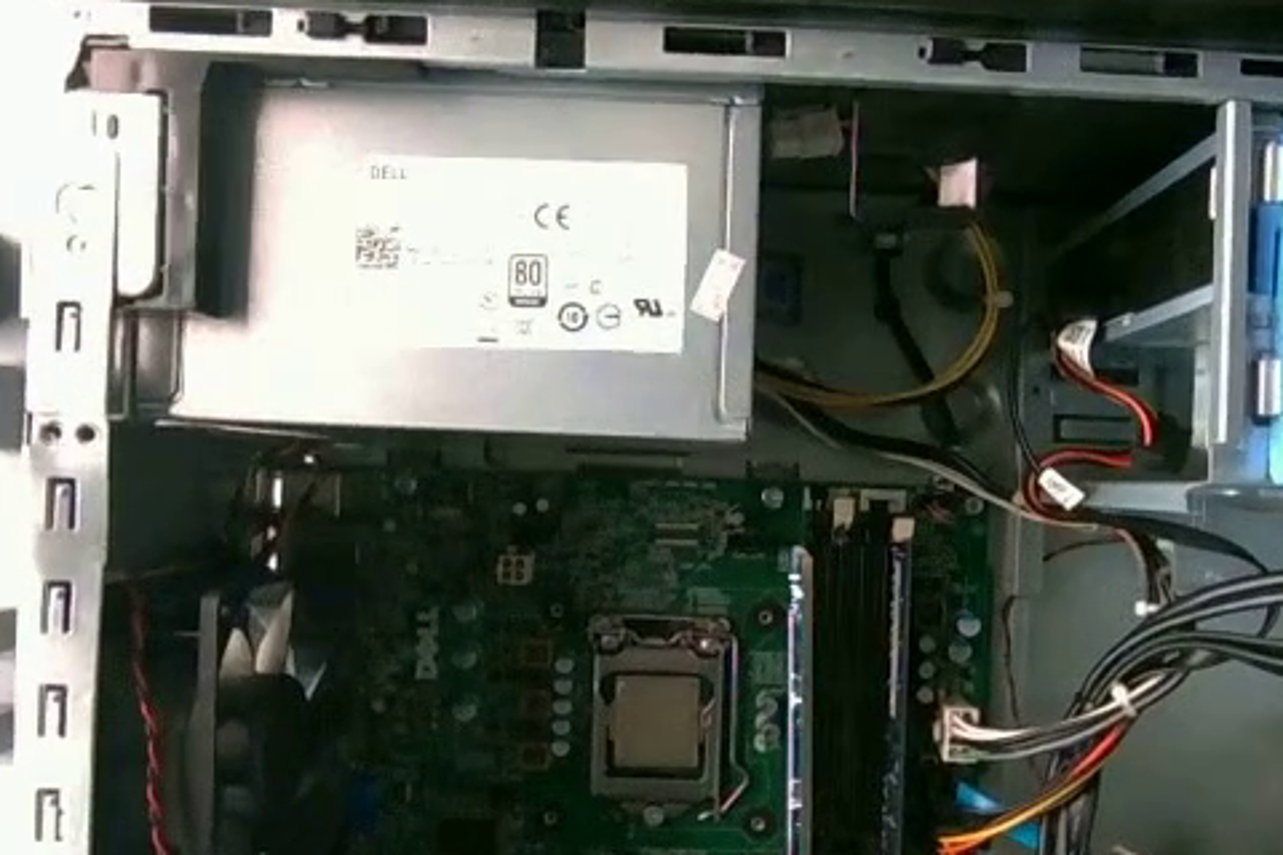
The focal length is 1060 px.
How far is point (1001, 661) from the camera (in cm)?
39.2
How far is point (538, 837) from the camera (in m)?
0.380
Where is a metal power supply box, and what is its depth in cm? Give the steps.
Position in the image: (501, 257)
Edge pixels: (211, 244), (753, 267)
Size in pixels = √((753 − 211)² + (267 − 244)²) = 542 px
Actual size ≈ 12.2 cm
Distance from the camera = focal length × actual size ÷ size in pixels = 1060 × 12.2 ÷ 542 = 23.9 cm
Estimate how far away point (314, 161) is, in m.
0.237
